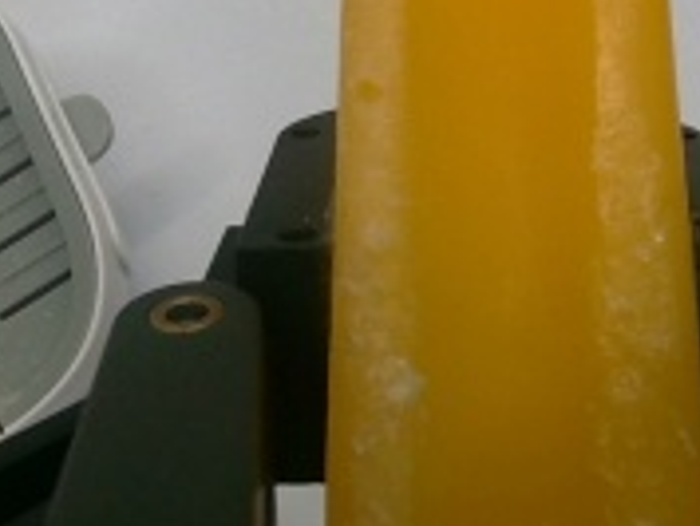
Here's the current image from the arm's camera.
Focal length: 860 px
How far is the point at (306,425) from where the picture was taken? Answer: Approximately 8.6 centimetres.
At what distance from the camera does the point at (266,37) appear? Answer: Approximately 28.0 centimetres.
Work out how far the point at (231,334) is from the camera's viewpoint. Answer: Approximately 7.6 centimetres.
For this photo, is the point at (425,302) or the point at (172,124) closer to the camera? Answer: The point at (425,302).
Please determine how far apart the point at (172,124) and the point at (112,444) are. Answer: Approximately 21.9 centimetres.
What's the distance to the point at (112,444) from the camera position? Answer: Approximately 6.4 centimetres.
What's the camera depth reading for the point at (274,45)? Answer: Approximately 27.9 centimetres.
